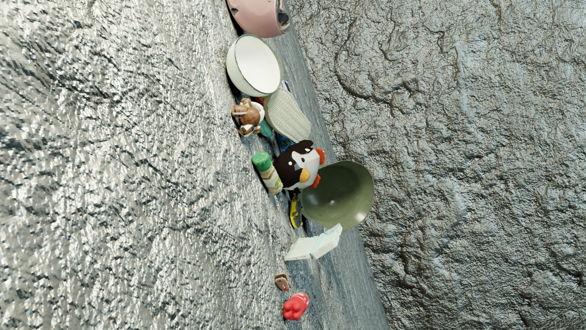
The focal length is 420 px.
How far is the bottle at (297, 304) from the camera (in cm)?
92.4
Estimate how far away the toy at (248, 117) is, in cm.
98.3
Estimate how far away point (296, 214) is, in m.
1.195
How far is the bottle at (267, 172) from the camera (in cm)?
101.2
